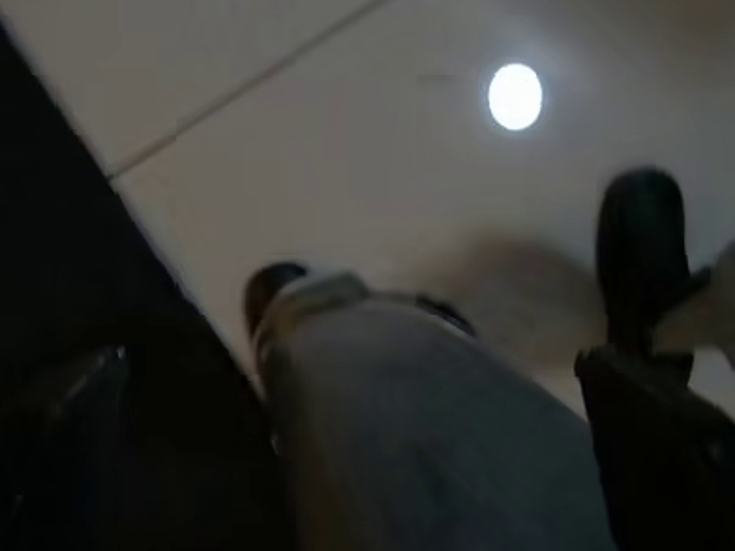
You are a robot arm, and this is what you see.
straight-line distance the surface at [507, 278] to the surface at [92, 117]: 36.2 cm
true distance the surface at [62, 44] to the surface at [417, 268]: 33.6 cm
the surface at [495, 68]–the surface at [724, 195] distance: 22.1 cm
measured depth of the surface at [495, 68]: 63.0 cm
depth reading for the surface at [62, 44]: 58.0 cm
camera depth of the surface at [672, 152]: 65.1 cm
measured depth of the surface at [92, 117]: 58.7 cm
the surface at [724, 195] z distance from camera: 66.0 cm
